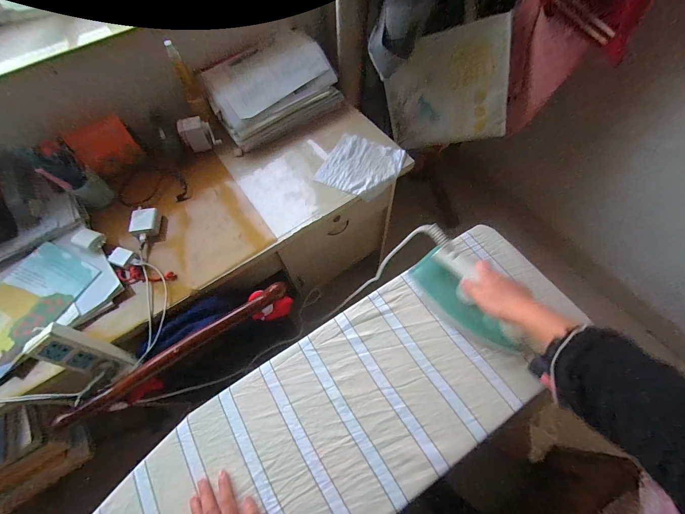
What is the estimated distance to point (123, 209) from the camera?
66.7 cm

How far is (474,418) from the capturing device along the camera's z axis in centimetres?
50.0

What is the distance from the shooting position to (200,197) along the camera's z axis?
27.89 inches

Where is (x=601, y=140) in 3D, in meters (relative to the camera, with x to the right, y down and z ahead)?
(0.767, -0.343, 0.884)

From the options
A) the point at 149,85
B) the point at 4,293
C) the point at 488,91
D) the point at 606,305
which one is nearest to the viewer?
the point at 4,293

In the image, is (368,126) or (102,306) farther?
(368,126)

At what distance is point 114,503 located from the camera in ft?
1.638

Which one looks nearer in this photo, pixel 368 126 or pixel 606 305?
pixel 368 126

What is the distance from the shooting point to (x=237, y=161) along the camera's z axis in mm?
752

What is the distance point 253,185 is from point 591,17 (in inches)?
32.76

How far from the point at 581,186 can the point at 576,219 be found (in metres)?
0.148

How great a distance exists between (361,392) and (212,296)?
0.383 meters

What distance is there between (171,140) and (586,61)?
1.027 meters

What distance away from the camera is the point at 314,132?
79.0 centimetres

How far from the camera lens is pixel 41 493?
2.397 feet

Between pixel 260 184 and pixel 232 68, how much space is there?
29.4 cm

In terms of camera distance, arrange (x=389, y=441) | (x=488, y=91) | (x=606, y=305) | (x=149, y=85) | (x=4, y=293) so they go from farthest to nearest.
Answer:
(x=606, y=305)
(x=488, y=91)
(x=149, y=85)
(x=4, y=293)
(x=389, y=441)

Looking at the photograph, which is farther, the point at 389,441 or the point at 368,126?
the point at 368,126

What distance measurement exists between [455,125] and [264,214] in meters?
0.650

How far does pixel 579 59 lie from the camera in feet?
2.430

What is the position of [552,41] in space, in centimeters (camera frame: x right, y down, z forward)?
(51.2, -52.5, 72.9)

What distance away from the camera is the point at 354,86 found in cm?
85.6

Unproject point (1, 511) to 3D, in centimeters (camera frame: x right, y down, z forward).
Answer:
(-79.6, 59.4, 69.8)
